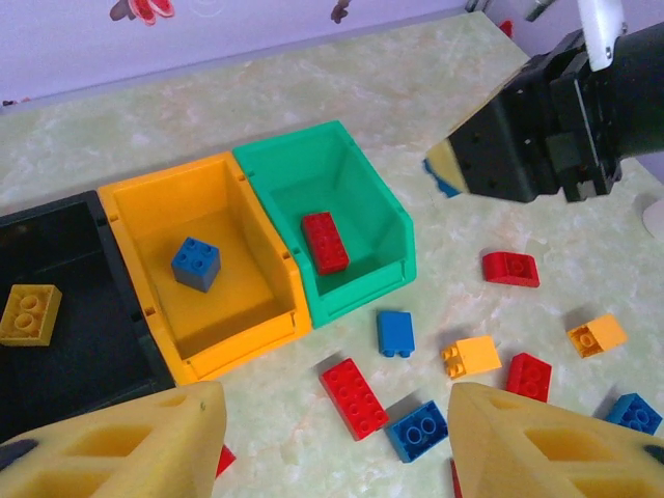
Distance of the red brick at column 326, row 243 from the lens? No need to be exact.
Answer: approximately 421 millimetres
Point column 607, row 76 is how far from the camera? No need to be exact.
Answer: approximately 180 millimetres
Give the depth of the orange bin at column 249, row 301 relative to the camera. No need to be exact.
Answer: approximately 397 millimetres
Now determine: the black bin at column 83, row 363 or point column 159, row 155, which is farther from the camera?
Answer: point column 159, row 155
